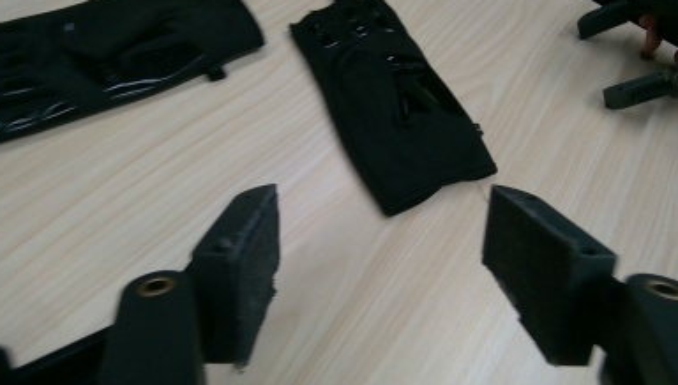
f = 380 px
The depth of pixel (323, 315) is 206 millimeters.
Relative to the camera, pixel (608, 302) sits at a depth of 69 millimeters.
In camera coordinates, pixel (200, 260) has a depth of 70 millimeters.
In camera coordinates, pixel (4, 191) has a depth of 214 millimeters.
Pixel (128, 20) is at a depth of 272 millimeters.
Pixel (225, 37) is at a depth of 277 millimeters.
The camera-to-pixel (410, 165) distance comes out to 246 millimeters.
